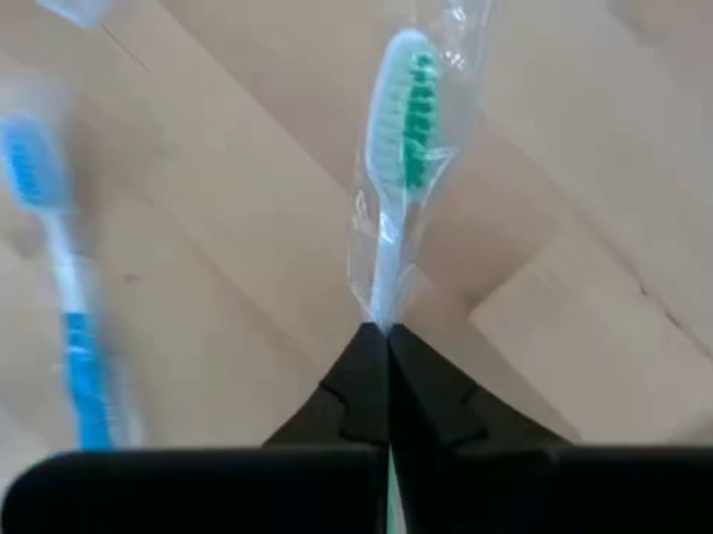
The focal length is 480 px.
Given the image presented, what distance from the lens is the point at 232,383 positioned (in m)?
0.161

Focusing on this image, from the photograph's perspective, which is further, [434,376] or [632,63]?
[632,63]

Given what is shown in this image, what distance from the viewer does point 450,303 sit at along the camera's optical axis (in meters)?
0.155

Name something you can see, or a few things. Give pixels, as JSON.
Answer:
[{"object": "clear wrapper", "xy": [406, 103]}]

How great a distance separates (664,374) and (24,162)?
0.208 metres

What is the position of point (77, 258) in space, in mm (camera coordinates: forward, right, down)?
(157, -93, -3)

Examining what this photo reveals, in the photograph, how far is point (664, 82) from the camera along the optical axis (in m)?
0.144

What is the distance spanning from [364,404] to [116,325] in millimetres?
123

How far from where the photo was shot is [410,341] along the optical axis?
0.310 feet

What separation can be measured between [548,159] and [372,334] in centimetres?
8.8

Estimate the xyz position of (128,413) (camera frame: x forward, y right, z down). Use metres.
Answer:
(0.163, -0.078, 0.050)

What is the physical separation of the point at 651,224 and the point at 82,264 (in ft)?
0.597

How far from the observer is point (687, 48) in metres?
0.143

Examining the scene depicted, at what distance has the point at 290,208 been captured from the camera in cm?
15.3

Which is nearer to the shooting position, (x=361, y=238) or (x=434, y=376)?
(x=434, y=376)

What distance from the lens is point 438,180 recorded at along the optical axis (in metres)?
0.150

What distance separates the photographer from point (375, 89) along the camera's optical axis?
14.8 cm
